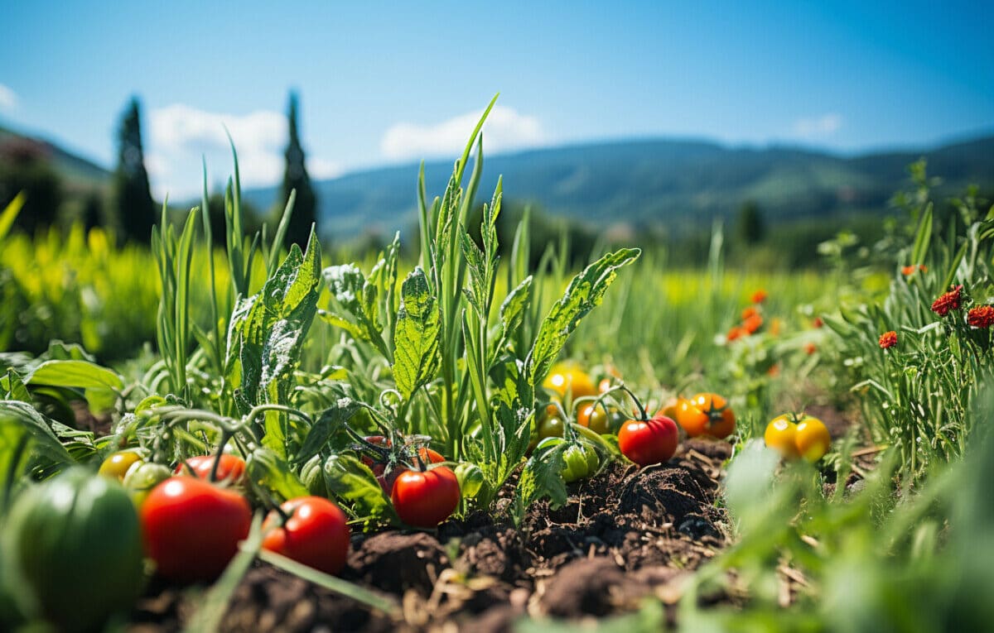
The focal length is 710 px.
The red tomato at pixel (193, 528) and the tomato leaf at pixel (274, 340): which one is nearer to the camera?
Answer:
the red tomato
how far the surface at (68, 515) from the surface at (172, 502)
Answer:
0.056 m
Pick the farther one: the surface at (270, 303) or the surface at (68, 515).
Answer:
the surface at (270, 303)
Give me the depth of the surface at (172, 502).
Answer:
0.402 m
